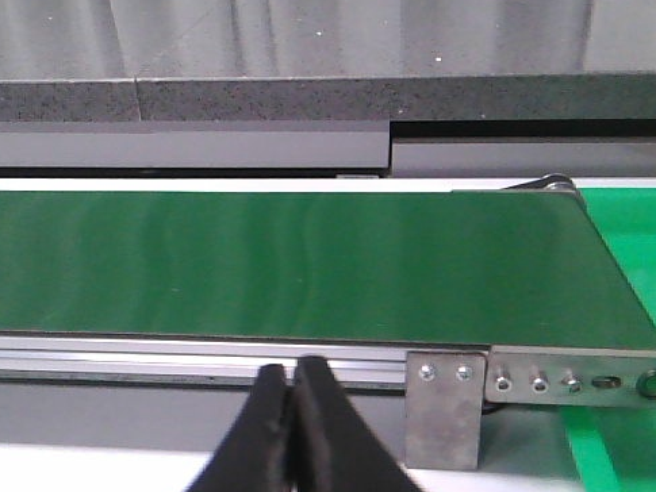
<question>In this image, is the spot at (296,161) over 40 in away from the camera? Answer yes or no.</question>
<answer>no</answer>
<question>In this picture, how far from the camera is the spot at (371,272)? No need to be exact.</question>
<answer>34 cm</answer>
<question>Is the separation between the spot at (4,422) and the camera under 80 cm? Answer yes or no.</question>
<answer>yes</answer>
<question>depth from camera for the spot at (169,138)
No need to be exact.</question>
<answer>60 cm</answer>
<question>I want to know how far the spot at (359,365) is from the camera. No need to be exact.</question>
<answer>30 cm</answer>
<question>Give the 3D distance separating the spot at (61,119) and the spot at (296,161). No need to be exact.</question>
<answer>22 cm</answer>
